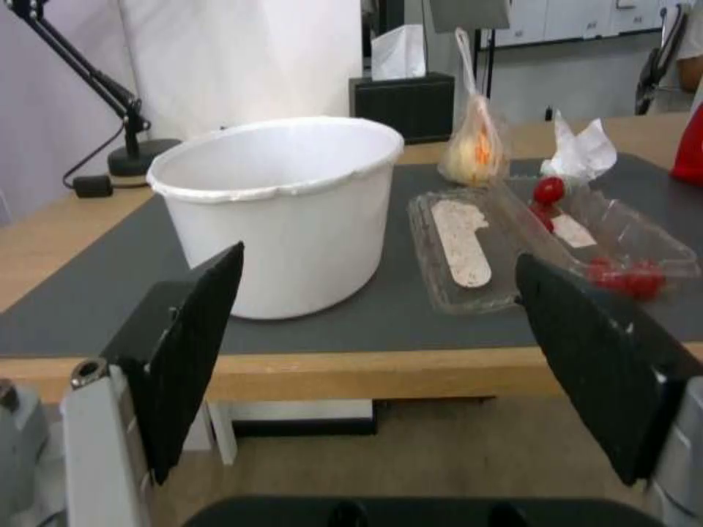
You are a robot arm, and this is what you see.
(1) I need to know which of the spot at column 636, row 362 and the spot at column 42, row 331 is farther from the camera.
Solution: The spot at column 42, row 331.
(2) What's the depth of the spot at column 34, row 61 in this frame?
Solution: Around 80.7 cm.
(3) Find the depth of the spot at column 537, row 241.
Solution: Around 34.8 cm.
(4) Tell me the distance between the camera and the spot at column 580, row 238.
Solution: Around 35.3 cm.
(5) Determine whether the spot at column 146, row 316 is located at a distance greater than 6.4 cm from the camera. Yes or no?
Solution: Yes.
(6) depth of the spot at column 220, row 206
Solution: Around 24.5 cm.
